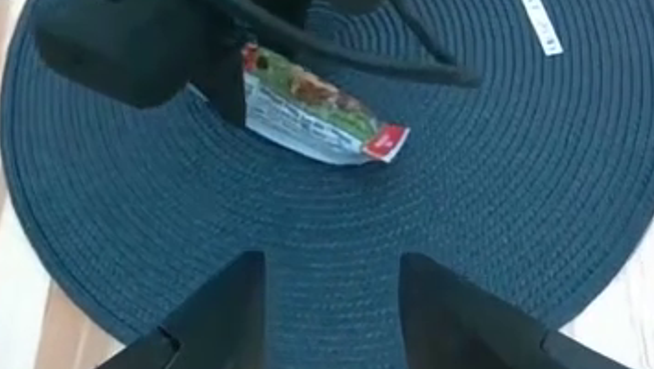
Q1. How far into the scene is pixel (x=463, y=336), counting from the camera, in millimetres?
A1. Roughly 78 millimetres

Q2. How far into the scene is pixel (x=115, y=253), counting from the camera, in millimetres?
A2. Roughly 300 millimetres

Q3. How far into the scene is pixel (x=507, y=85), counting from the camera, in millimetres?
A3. Roughly 327 millimetres

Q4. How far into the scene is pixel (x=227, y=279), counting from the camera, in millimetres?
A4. Roughly 92 millimetres

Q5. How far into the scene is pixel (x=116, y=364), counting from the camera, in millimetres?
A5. Roughly 64 millimetres

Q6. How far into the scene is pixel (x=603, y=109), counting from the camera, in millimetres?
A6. Roughly 321 millimetres

